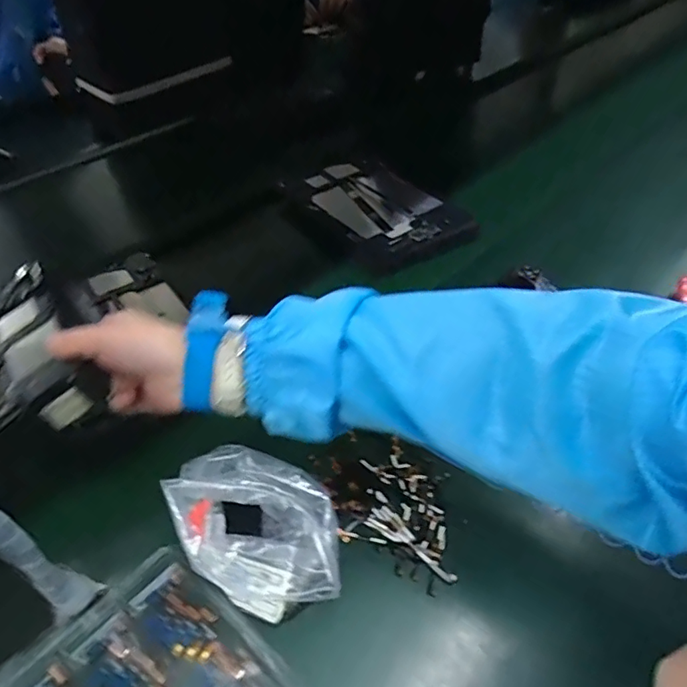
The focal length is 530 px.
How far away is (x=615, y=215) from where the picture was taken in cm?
74.2

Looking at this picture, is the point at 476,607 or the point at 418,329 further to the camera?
the point at 476,607

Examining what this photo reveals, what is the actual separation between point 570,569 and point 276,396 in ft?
0.79

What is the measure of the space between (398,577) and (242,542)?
0.11 metres

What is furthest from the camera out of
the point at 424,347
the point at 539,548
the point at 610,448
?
the point at 539,548

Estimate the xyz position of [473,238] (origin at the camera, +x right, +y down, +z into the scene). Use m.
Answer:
(0.159, -0.128, 0.648)

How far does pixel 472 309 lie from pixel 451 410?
6.0cm

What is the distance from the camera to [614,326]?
0.888 feet

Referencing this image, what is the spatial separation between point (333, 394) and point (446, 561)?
0.15 m

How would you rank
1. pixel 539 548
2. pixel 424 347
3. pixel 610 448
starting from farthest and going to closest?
pixel 539 548 → pixel 424 347 → pixel 610 448

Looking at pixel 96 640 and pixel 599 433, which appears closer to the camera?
pixel 599 433

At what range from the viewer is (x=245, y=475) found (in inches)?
14.01

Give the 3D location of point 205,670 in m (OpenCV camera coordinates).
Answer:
(-0.086, 0.203, 0.329)

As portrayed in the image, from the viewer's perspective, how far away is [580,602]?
0.35 meters

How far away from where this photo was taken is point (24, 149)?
3.379 ft

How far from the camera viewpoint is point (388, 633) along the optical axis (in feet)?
1.13

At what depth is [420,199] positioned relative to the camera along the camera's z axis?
0.70 metres

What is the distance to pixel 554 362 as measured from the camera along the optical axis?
0.28m

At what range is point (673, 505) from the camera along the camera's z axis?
0.27m

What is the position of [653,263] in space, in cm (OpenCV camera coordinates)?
(46.0, -11.9, 78.4)

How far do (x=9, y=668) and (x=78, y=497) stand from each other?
11.1cm

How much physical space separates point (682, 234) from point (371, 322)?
2.064 feet
